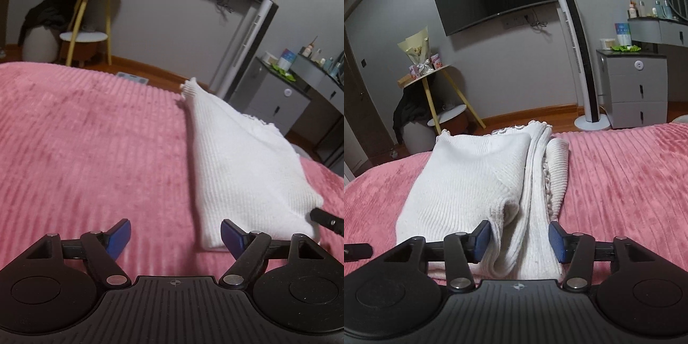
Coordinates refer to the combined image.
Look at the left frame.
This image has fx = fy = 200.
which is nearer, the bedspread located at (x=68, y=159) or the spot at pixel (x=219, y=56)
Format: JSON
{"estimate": "bedspread located at (x=68, y=159)"}

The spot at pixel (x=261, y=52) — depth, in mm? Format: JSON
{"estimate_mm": 1215}

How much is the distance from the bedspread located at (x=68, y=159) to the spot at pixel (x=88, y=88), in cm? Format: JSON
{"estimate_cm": 16.9}

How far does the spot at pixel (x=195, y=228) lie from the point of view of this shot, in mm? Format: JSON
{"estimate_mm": 212}

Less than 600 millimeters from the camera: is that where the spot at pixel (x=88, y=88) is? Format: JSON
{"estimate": true}

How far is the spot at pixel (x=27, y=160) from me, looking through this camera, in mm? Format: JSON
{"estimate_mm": 191}

